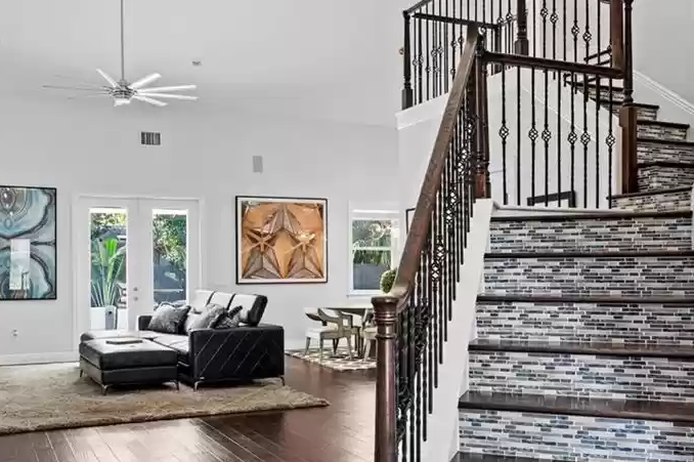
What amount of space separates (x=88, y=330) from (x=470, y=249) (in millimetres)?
7935

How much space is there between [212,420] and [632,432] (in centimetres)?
397

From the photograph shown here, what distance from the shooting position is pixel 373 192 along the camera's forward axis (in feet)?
39.6

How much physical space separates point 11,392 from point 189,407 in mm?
2100

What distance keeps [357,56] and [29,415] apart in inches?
218

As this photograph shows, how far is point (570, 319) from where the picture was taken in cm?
297

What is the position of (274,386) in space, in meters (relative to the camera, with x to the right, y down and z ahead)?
(-0.74, 1.56, 7.27)

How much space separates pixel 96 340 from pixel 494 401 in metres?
5.91

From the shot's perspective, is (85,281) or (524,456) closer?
(524,456)

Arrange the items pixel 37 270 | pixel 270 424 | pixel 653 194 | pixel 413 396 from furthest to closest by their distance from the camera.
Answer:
1. pixel 37 270
2. pixel 270 424
3. pixel 653 194
4. pixel 413 396

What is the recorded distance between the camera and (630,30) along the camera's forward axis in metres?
5.05

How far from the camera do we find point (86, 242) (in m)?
9.94

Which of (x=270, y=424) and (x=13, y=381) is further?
(x=13, y=381)

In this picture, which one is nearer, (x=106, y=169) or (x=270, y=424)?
(x=270, y=424)

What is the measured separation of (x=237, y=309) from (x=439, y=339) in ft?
17.2

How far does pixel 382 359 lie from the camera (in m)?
2.15

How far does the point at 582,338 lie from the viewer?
2.96m

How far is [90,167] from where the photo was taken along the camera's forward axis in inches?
394

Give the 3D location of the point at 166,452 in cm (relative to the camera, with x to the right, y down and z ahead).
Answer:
(-120, 146, 476)

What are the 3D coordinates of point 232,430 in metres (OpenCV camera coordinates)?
(-0.86, 1.49, 5.41)

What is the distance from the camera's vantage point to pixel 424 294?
245cm

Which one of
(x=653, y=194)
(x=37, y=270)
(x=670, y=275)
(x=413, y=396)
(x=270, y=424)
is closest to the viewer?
(x=413, y=396)

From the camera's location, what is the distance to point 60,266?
975 cm
